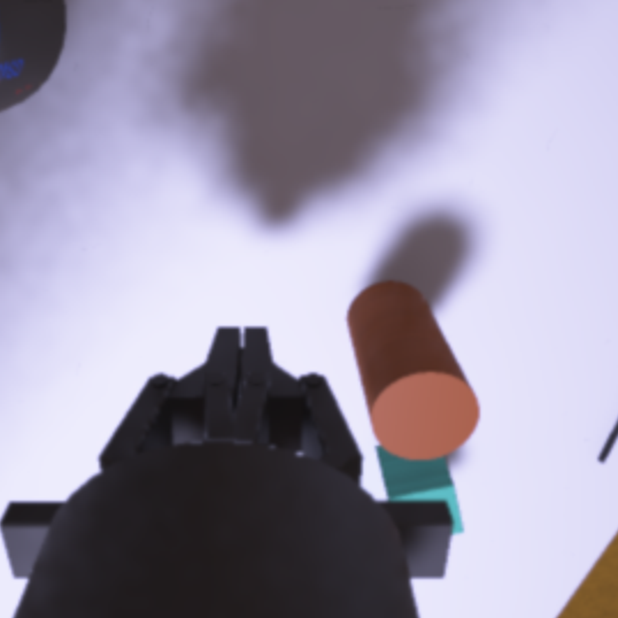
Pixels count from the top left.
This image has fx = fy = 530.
the cylinder at x=410, y=373 distance from lens:
17.7 cm
depth to the block at x=419, y=481:
25.1 cm
point x=93, y=26/point x=566, y=207 farther from lens:
point x=566, y=207
point x=113, y=541 z distance from camera:
8.7 cm
